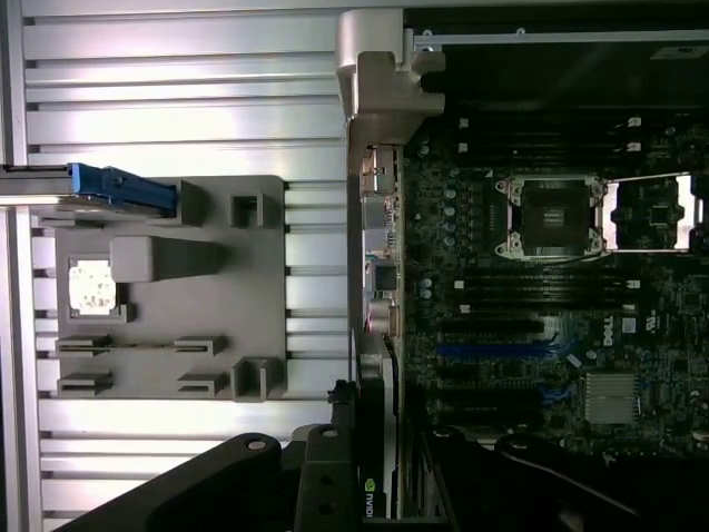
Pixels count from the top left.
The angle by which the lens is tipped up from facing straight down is 4°.
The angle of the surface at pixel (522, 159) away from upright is 87°.
